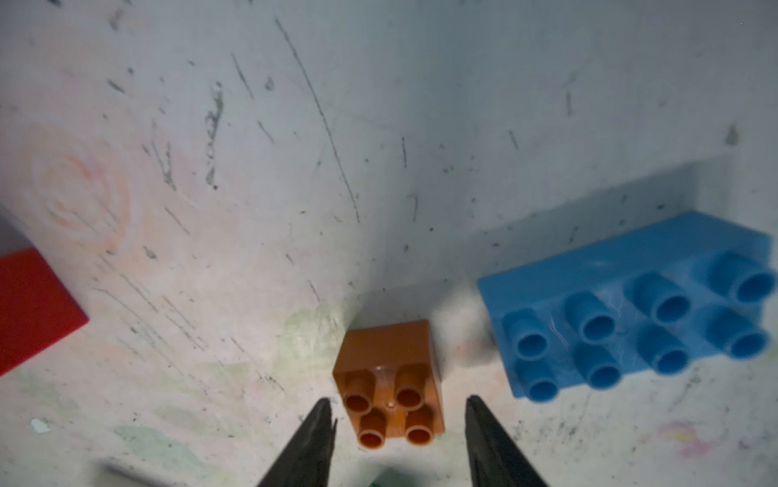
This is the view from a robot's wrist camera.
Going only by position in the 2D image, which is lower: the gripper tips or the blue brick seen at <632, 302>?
the gripper tips
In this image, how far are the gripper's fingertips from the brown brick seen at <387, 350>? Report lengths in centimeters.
2.1cm
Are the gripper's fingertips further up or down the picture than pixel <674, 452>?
up
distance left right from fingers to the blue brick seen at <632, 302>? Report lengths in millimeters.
63mm right
